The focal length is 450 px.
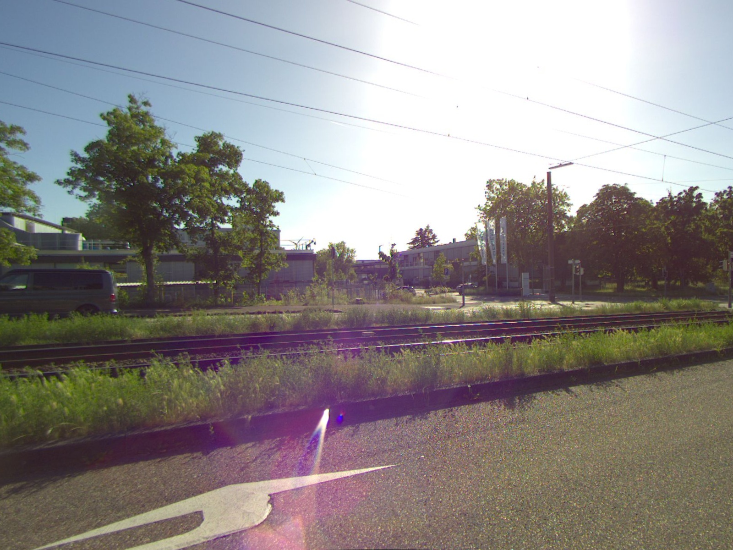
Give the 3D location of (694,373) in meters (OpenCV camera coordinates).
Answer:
(5.10, 1.47, 6.77)

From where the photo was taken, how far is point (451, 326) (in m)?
14.2

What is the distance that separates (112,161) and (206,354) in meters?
18.2

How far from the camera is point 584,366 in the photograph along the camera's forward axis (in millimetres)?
6629

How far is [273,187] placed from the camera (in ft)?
95.3

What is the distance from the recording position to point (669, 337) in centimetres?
829

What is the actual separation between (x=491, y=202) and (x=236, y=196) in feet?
172

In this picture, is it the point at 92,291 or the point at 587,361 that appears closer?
the point at 587,361

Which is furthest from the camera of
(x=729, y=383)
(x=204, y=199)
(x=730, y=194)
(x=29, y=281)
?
(x=730, y=194)

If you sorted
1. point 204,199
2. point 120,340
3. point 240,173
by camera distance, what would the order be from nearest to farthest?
point 120,340 < point 204,199 < point 240,173

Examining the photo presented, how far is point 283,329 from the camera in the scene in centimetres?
1231

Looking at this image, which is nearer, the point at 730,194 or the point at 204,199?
the point at 204,199

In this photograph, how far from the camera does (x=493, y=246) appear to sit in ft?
202

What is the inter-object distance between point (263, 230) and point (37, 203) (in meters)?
11.5

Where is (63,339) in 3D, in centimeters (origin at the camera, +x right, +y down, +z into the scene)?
(-660, 136, 1017)

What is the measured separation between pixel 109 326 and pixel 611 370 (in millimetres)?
10722

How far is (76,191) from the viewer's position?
76.3 ft

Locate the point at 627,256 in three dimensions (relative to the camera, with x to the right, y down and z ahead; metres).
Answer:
(29.35, -1.93, 49.43)

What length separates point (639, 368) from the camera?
709 cm

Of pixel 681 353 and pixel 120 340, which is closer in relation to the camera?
pixel 681 353

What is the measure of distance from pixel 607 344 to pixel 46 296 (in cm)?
1767

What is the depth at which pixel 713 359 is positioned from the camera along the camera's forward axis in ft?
26.0

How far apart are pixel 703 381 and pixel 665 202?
179 ft
